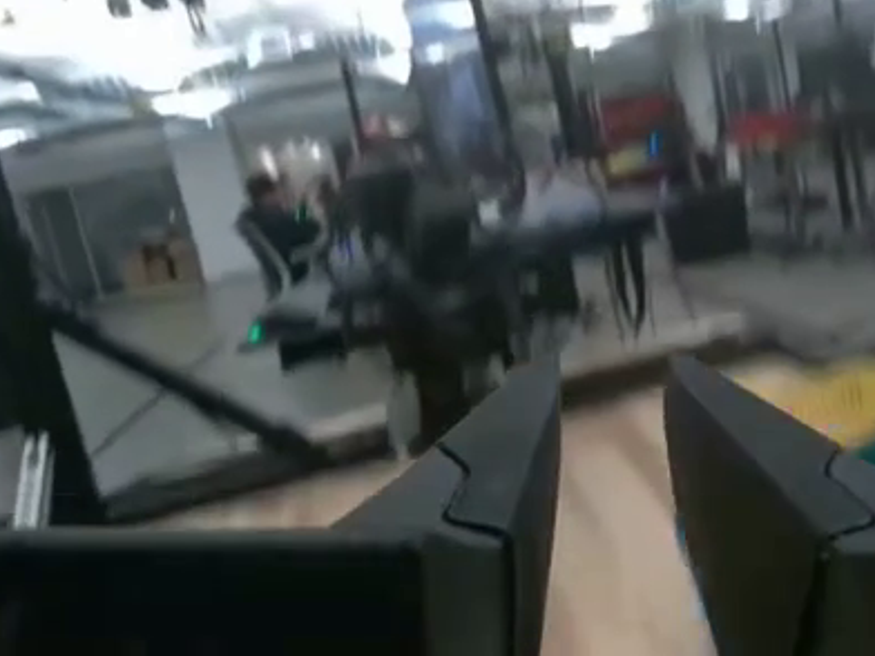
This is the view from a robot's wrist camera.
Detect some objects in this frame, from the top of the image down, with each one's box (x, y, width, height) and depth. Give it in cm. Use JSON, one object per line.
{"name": "cardboard box", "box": [167, 239, 34, 44], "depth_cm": 460.3}
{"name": "cardboard box", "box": [121, 250, 31, 42], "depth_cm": 461.7}

